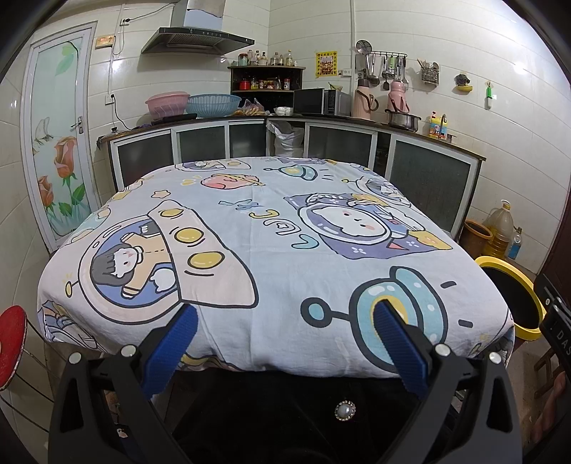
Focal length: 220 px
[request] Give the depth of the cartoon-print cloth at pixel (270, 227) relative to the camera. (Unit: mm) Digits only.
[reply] 346
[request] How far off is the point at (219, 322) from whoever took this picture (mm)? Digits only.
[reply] 190
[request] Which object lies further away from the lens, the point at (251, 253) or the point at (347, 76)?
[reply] point at (347, 76)
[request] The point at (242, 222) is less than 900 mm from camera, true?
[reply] yes
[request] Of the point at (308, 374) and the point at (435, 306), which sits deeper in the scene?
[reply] point at (435, 306)
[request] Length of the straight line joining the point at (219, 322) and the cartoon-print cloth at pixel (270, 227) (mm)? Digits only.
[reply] 189
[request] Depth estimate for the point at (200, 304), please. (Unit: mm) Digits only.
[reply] 202
